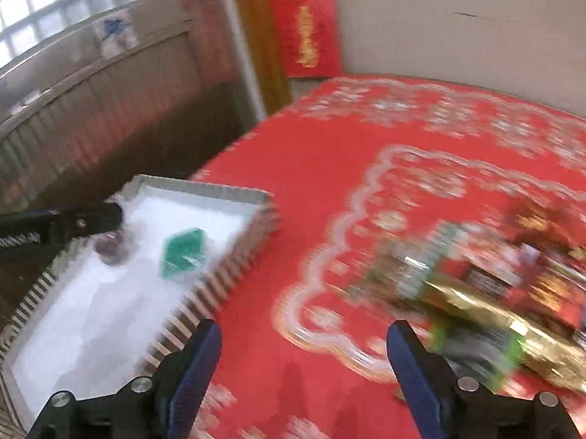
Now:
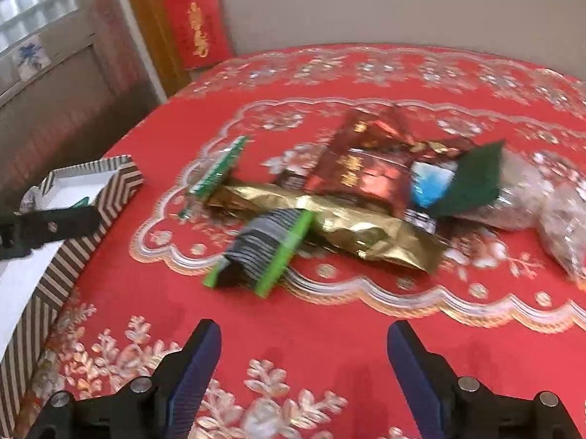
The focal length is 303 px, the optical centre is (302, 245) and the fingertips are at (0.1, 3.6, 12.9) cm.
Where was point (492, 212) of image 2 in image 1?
out of view
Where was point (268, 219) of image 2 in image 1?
[487, 342]
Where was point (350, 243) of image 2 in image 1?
[545, 369]
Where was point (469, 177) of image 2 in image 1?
out of view
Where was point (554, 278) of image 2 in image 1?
out of view
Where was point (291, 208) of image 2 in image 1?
[503, 329]
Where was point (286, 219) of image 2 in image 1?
[499, 340]
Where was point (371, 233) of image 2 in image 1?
[561, 361]
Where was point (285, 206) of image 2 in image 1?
[498, 326]
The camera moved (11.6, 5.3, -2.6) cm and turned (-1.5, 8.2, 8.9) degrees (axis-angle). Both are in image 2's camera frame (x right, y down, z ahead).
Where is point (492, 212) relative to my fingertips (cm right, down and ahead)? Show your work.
In image 1: out of view, so can't triangulate
Depth by eye ≈ 17.4 cm
Right of the camera ≈ 12.8 cm
Down from the camera ≈ -2.2 cm
Offset = (right, down, depth) − fingertips = (12.8, -2.2, 17.4) − (0.1, 3.6, 12.9) = (12.7, -5.8, 4.5) cm
If I closed now, would that point be between the fingertips? no
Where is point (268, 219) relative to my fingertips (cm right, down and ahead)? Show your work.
In image 1: (487, 342)
Lens distortion: too large to triangulate
Depth by eye ≈ 18.6 cm
Right of the camera = (x − centre x) × depth / focal length = (268 − 302) × 18.6 / 303 = -2.1 cm
Down from the camera = (y − centre y) × depth / focal length = (219 − 245) × 18.6 / 303 = -1.6 cm
Offset = (right, down, depth) − fingertips = (-2.1, -1.6, 18.6) − (0.1, 3.6, 12.9) = (-2.2, -5.2, 5.7) cm
If I closed now, would that point be between the fingertips? no
